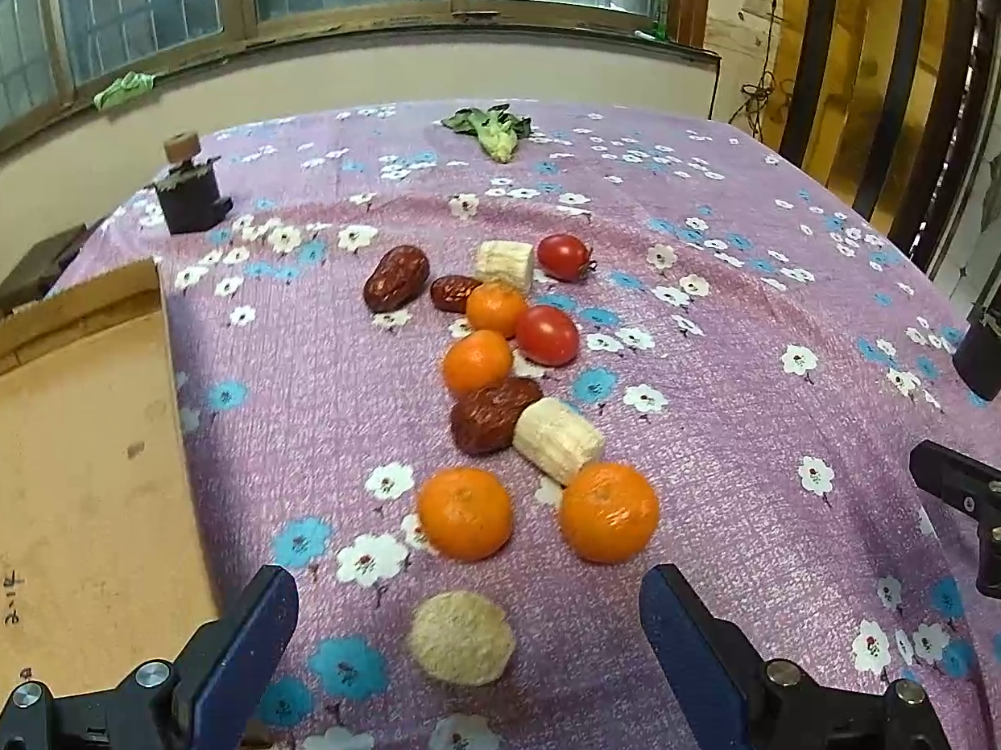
**Looking at this picture, how long is the dark red date at [493, 416]?**
1.5 in

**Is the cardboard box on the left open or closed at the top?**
The cardboard box is open at the top.

**need width of the dark red date at [493, 416]**
1.0 in

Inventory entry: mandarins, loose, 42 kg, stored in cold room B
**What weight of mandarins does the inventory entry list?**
The entry lists 42 kg of mandarins.

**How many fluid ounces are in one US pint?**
16 fluid ounces

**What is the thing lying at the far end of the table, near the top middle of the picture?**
A leafy green vegetable

**Please tell me the depth of the purple floral cloth at [734, 408] as seen from the camera.**
9.0 in

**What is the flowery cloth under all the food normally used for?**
It is normally used to cover and protect a table.

